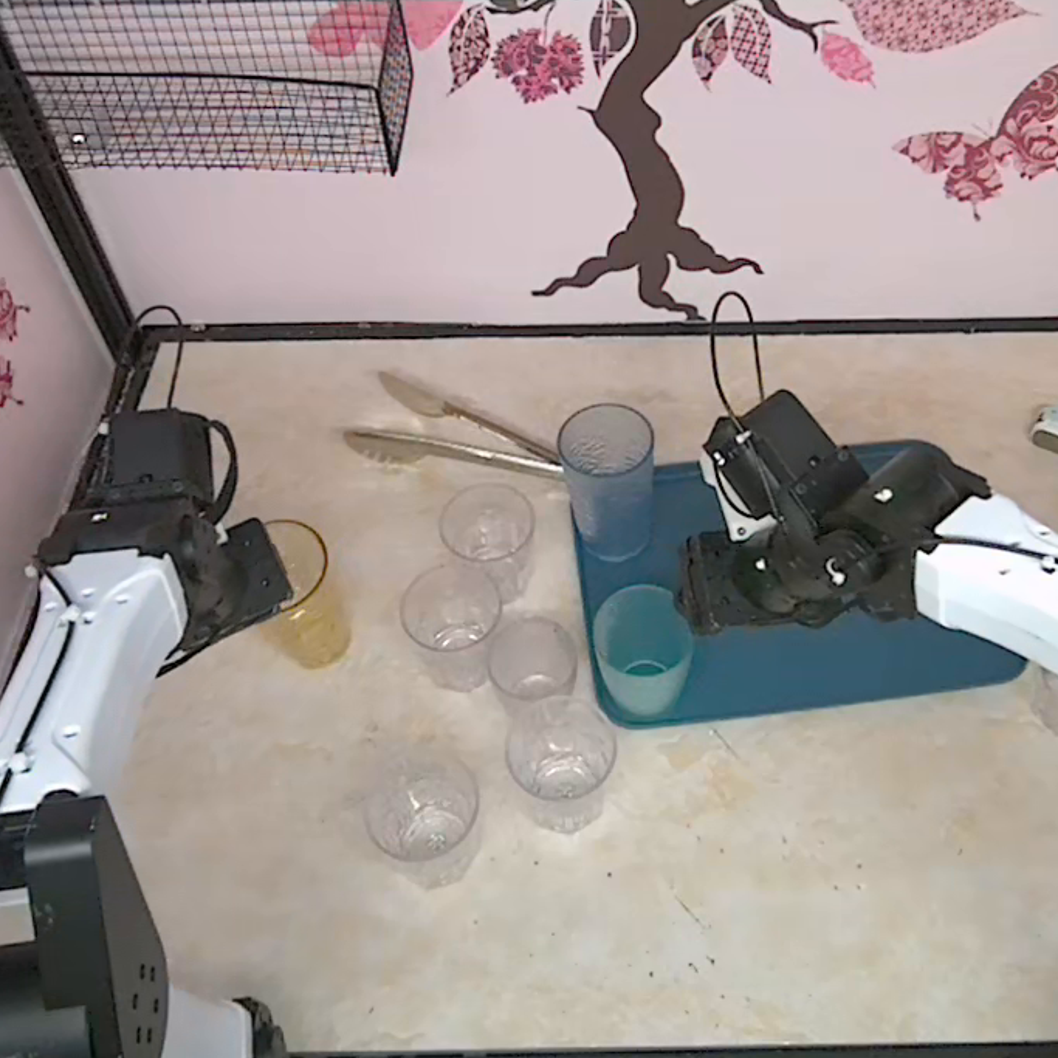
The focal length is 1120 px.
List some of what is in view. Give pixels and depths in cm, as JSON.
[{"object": "tall frosted blue cup", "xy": [608, 448], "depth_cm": 101.2}, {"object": "metal tongs", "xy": [467, 434], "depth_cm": 113.7}, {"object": "clear ribbed short glass", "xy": [422, 810], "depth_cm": 88.6}, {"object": "black wire basket", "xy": [290, 79], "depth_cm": 82.2}]
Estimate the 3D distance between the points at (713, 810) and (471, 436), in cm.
44.2
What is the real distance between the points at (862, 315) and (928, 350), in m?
0.087
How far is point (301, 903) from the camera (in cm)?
86.2
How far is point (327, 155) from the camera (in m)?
0.885
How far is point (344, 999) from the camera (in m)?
0.812
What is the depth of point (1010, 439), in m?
1.139
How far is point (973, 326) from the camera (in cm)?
124.0
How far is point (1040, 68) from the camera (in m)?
1.060
